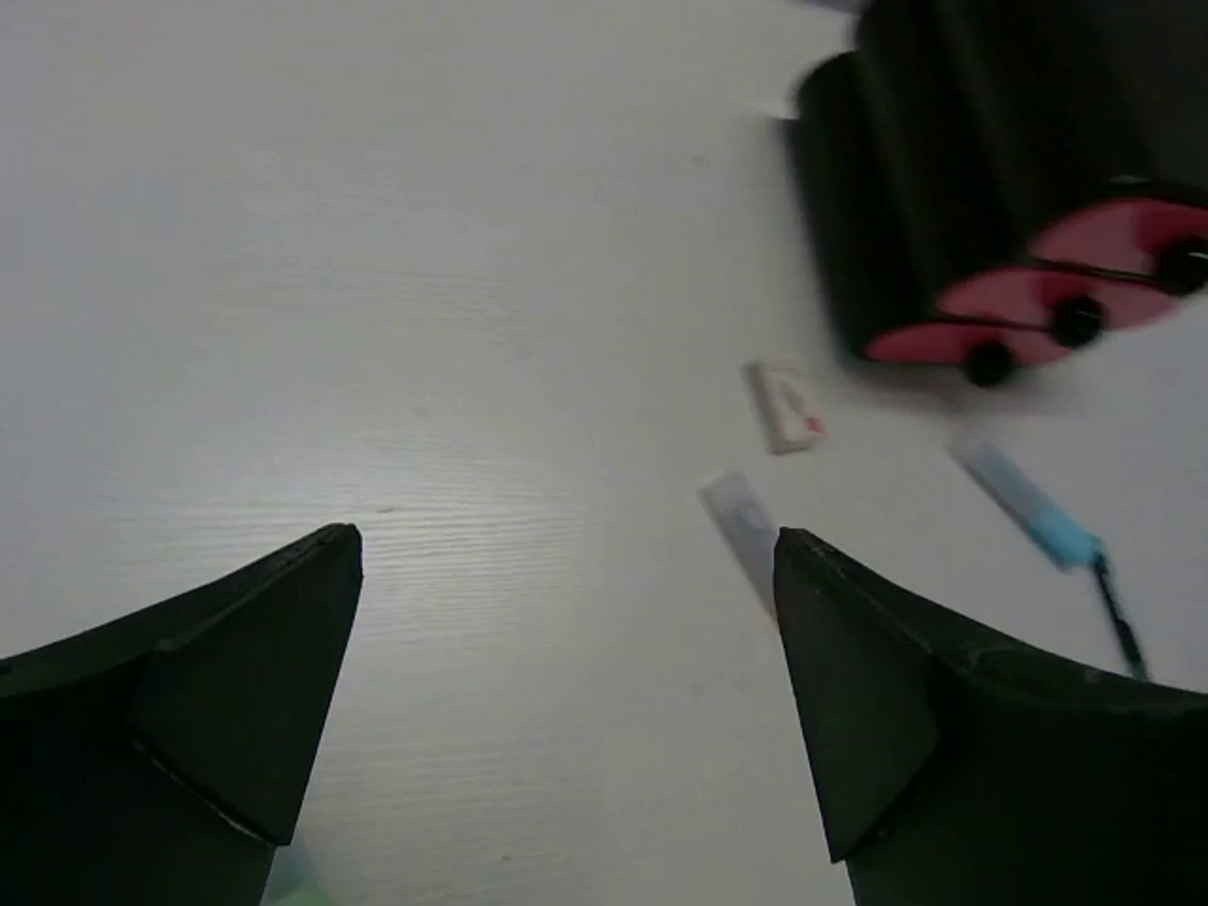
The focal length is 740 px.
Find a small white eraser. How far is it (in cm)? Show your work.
Location: (782, 391)
Edges: (773, 362), (801, 450)
Span in pixels = √((801 − 773)² + (450 − 362)²) = 92 px
Real span ≈ 5.3 cm
Depth = focal length × real span / span in pixels = 740 × 5.3 / 92 = 42.6 cm
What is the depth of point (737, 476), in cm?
41.2
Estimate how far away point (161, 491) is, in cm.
30.3
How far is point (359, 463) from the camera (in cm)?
33.7
